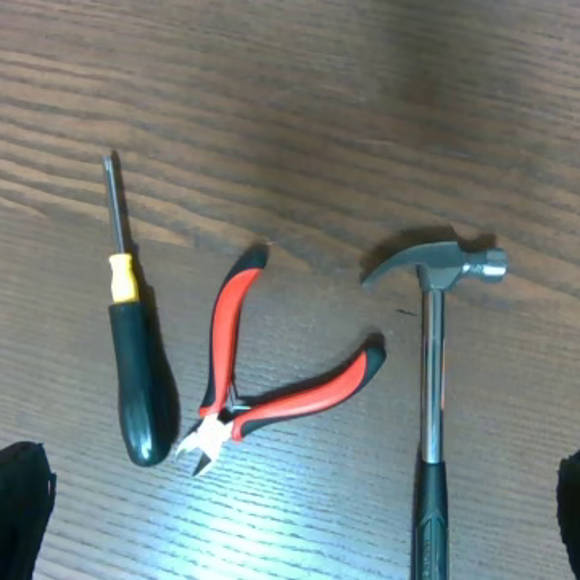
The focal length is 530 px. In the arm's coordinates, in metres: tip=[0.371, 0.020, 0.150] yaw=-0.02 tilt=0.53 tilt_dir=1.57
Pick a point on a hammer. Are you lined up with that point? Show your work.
Hammer: at (443, 263)
Spot straight below the gripper: (308, 385)
Error right in the picture ≈ 0.063 m
Error up in the picture ≈ 0.058 m
Picture right, in the arm's axes = (cos(yaw), sin(yaw)) = (cos(-0.02), sin(-0.02)) = (1.000, -0.020)
Picture up, in the arm's axes = (-sin(yaw), cos(yaw)) = (0.020, 1.000)
Move = error right · picture right + error up · picture up = 0.063 · (1.000, -0.020) + 0.058 · (0.020, 1.000) = (0.064, 0.057) m
Target = tip + move = (0.371, 0.020) + (0.064, 0.057) = (0.435, 0.077) m
Distance to move = √(0.064² + 0.057²) = 0.086 m
Lined up (within 0.02 m)? 0.086 ≥ 0.02, so no
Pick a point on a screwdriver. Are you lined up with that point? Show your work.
Screwdriver: at (147, 432)
Spot straight below the gripper: (308, 385)
Error right in the picture ≈ -0.073 m
Error up in the picture ≈ -0.020 m
Picture right, in the arm's axes = (cos(yaw), sin(yaw)) = (cos(-0.02), sin(-0.02)) = (1.000, -0.020)
Picture up, in the arm's axes = (-sin(yaw), cos(yaw)) = (0.020, 1.000)
Move = error right · picture right + error up · picture up = -0.073 · (1.000, -0.020) + (-0.020) · (0.020, 1.000) = (-0.073, -0.019) m
Target = tip + move = (0.371, 0.020) + (-0.073, -0.019) = (0.298, 0.001) m
Distance to move = √((-0.073)² + (-0.019)²) = 0.075 m
Lined up (within 0.02 m)? 0.075 ≥ 0.02, so no
